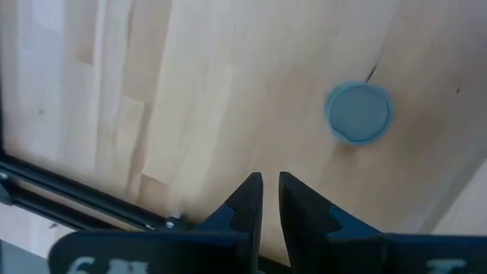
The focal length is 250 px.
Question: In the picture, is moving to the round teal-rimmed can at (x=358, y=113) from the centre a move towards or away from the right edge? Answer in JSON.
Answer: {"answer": "towards"}

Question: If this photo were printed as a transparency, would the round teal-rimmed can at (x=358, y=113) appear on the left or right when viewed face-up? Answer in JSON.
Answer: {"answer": "right"}

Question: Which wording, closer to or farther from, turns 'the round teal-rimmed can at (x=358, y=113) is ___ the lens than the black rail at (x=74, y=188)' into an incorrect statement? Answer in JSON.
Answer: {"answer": "farther from"}

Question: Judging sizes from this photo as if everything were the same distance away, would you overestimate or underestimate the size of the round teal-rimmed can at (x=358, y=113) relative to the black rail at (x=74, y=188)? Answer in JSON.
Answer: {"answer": "overestimate"}

